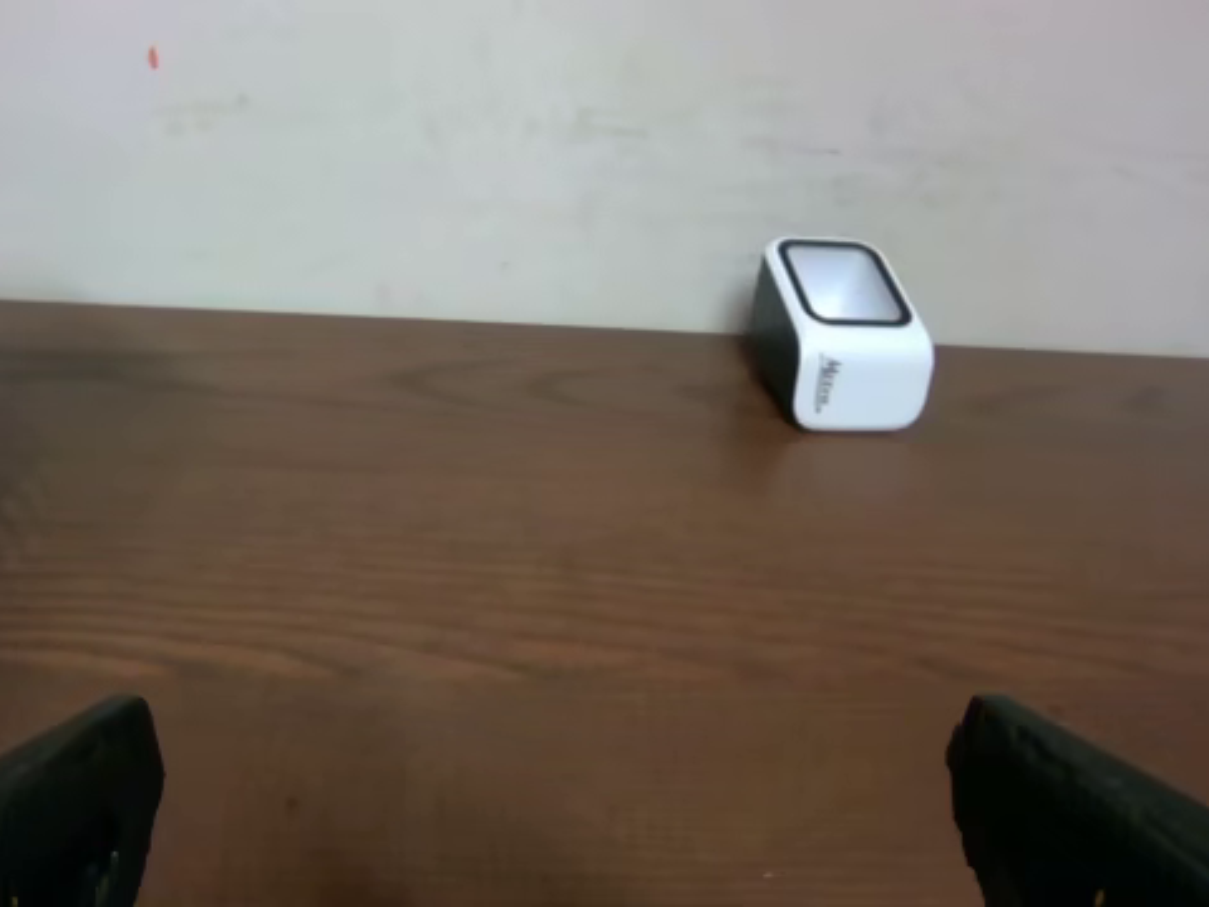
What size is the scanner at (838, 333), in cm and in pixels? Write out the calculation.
Actual size ≈ 12.6 cm
Edge pixels: (838, 240), (838, 432)
Size in pixels = 432 - 240 = 192 px
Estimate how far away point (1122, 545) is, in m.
0.431
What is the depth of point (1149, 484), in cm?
48.5
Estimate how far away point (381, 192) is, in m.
0.560
